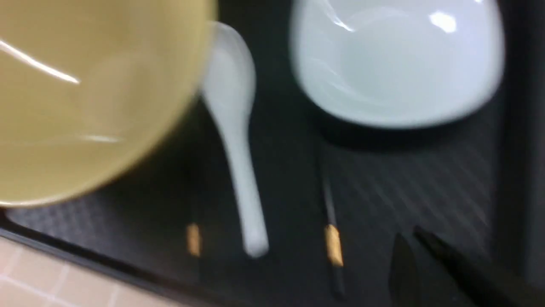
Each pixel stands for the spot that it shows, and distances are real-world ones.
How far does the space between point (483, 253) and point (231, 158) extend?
17.6cm

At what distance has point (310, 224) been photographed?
0.846ft

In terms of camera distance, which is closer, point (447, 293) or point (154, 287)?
point (447, 293)

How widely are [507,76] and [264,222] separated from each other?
18.8cm

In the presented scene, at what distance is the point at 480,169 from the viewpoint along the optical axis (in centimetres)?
24.2

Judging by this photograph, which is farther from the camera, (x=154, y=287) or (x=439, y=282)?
(x=154, y=287)

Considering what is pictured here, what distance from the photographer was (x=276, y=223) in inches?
10.40

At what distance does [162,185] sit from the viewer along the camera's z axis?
29.8cm

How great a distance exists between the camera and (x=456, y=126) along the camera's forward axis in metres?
0.254

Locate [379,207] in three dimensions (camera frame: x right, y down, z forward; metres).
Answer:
(0.064, 0.030, 0.250)

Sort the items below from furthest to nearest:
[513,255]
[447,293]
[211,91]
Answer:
[211,91], [513,255], [447,293]

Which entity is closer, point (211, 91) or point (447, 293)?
point (447, 293)

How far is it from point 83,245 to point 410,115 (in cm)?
25.8

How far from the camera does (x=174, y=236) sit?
0.925 feet

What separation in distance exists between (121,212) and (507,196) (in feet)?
0.877

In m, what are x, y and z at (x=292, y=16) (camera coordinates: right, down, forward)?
(0.010, -0.117, 0.315)

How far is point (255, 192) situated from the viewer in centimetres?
27.6

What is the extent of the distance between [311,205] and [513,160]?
12.5cm

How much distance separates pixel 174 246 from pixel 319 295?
0.109 m

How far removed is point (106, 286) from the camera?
0.930 feet

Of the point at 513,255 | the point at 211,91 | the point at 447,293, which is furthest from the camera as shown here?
the point at 211,91

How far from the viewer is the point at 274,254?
25.8cm

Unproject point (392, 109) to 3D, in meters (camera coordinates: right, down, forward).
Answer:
(0.076, -0.034, 0.263)
